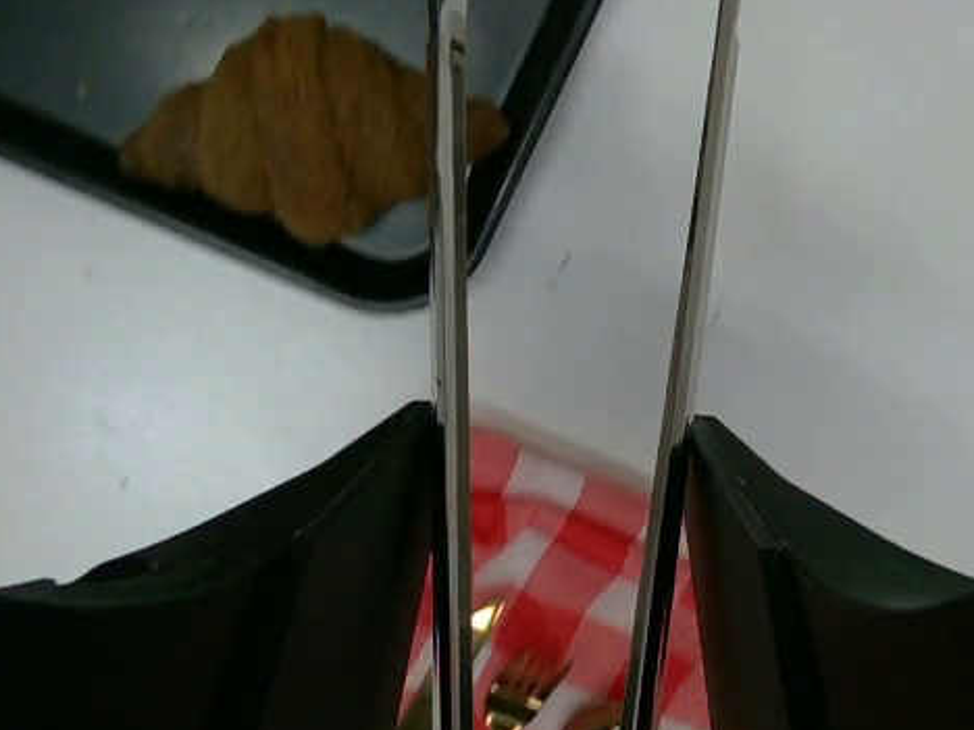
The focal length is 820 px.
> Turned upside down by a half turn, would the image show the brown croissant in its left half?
No
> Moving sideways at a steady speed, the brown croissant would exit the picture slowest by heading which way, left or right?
Right
